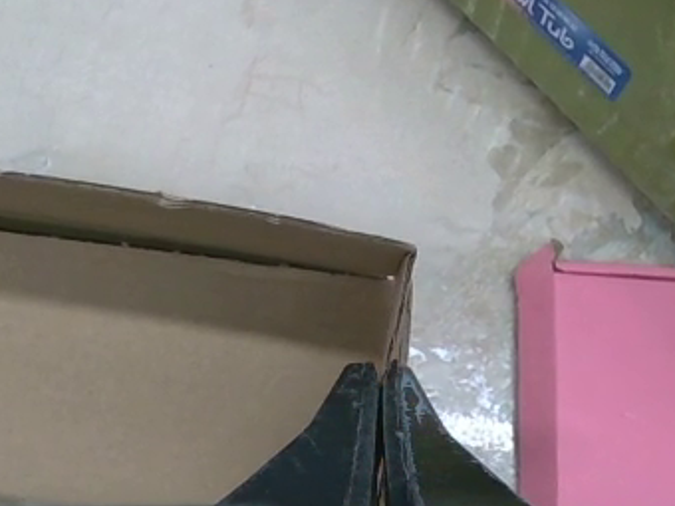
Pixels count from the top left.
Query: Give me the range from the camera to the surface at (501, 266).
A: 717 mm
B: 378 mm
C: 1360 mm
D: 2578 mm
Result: B
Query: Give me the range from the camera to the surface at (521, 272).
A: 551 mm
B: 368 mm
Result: B
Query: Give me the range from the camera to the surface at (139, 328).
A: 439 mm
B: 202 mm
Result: B
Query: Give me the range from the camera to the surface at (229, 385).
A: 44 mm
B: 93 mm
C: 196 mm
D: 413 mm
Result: C
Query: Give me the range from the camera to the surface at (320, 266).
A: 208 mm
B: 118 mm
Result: A
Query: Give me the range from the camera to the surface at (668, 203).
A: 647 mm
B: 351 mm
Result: B
